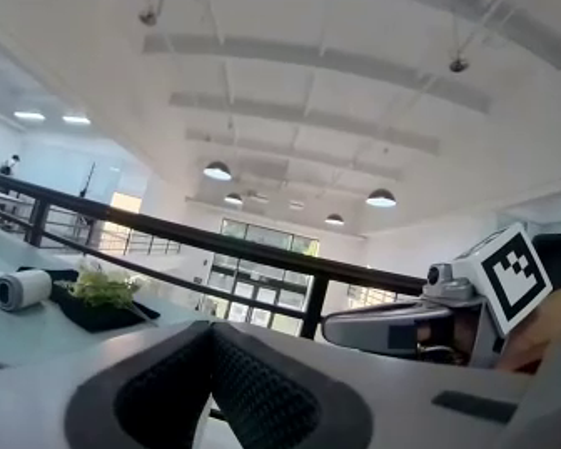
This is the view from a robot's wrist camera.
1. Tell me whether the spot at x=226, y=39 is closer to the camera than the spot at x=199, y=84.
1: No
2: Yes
2
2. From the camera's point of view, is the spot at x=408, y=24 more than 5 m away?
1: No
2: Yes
1
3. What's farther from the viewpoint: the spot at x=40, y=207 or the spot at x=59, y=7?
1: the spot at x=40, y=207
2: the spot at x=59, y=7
2
